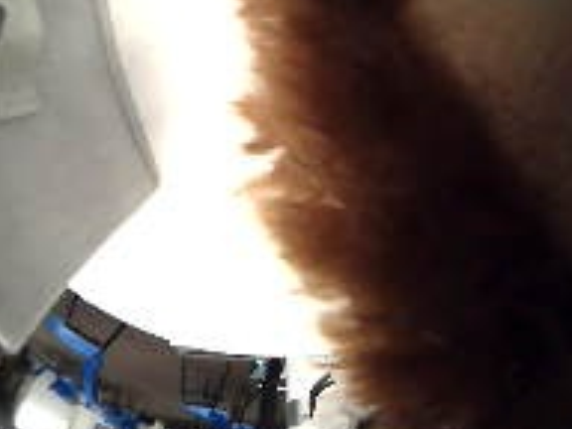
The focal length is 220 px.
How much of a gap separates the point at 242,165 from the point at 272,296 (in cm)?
15.1

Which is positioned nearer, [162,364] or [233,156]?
[233,156]

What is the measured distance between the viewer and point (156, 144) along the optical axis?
0.514 feet

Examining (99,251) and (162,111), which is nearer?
(162,111)

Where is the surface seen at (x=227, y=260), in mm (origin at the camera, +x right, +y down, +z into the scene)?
(-56, 46, 218)

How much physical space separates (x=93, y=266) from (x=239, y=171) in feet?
0.805

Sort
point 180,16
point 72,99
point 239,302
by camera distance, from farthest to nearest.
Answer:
point 239,302 > point 180,16 > point 72,99

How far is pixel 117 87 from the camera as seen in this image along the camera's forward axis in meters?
0.123

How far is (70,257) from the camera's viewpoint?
3.21 inches

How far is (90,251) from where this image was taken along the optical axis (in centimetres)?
9.6

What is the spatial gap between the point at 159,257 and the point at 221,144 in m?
0.144

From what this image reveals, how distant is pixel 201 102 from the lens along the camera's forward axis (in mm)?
142

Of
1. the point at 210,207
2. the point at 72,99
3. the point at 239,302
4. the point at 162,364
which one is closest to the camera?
the point at 72,99

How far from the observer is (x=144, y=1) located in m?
0.097

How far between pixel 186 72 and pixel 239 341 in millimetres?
328

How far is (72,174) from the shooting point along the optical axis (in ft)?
0.288

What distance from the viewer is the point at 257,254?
0.214 meters

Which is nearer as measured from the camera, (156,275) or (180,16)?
(180,16)

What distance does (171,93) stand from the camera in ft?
0.449

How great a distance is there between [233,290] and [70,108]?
22.0 cm

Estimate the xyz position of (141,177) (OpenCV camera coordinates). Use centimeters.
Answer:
(-10.9, -2.6, 14.9)

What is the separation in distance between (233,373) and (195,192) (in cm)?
247.7

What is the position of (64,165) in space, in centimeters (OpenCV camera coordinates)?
(-11.5, -2.1, 8.2)
